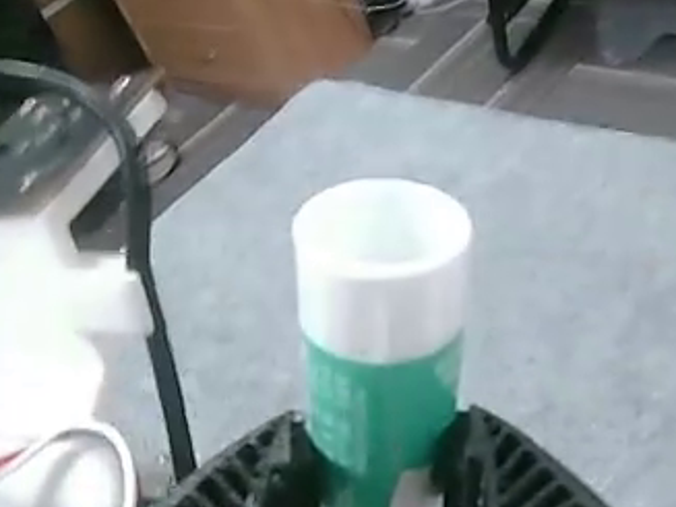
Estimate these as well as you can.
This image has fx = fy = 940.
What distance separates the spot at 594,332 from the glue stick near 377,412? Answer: My estimate is 15.0 inches.
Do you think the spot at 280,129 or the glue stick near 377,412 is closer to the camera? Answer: Closer: the glue stick near 377,412
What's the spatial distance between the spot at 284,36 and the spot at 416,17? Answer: It comes to 11.9 inches.
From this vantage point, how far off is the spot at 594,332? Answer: Maybe 18.7 inches.
